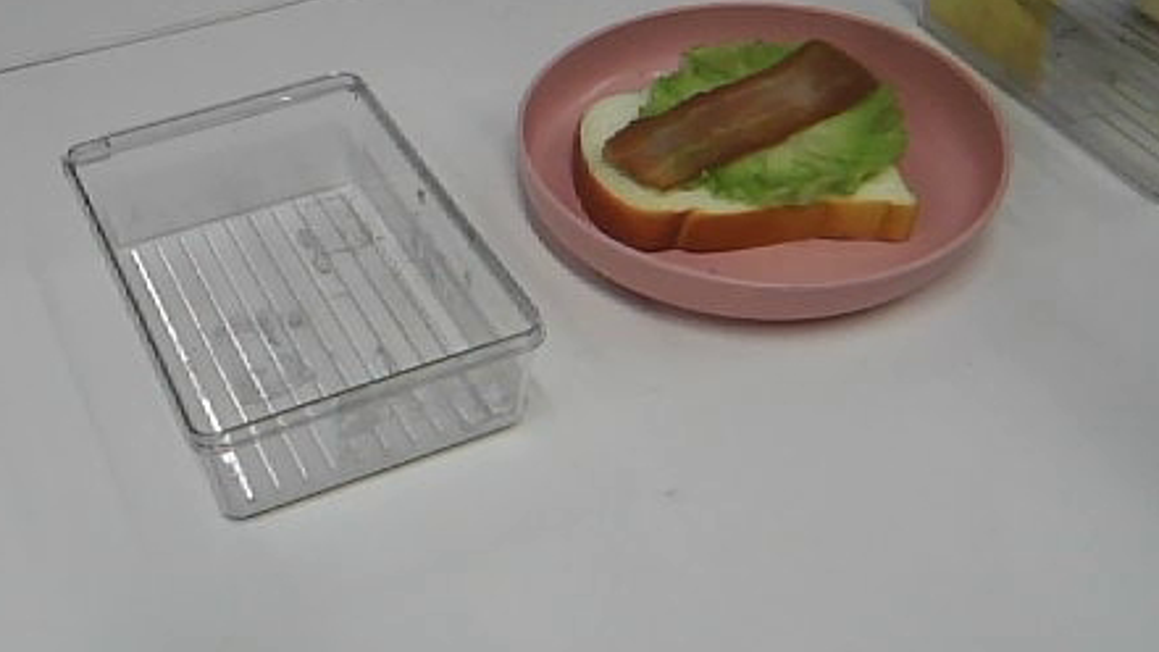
Query: Would the robot find the sandwich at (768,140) narrow enough for its fingers, which open to 10 centimetres? (yes/no)
Result: No
Query: With the plate at (955,164) as the goal, is the required motion of the sandwich to the left or to the right in the image?
Result: Right
Query: To bring the bread slice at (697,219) to the plate at (955,164), is the motion to the right or to the left in the image?
Result: Right
Query: With the bread slice as the reference, is the bacon strip down or up on screen?
Result: Up
